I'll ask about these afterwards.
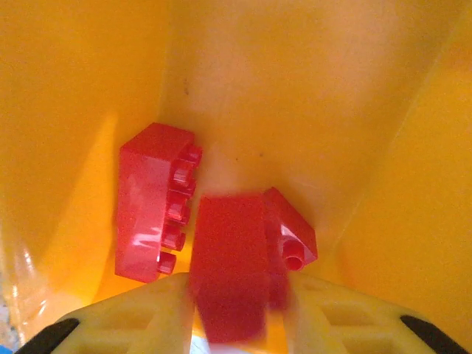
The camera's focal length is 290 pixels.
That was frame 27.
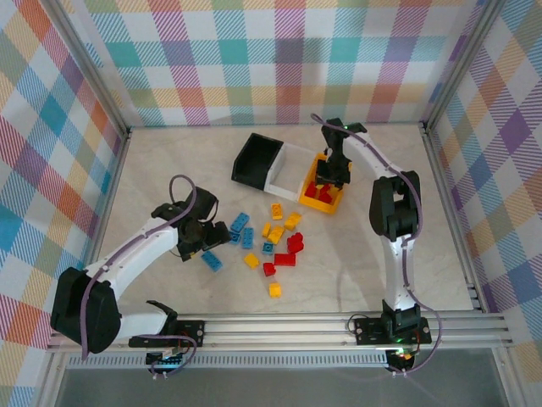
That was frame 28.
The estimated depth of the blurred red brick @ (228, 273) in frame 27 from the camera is 7.7cm.
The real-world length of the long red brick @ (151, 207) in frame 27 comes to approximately 6.9cm.
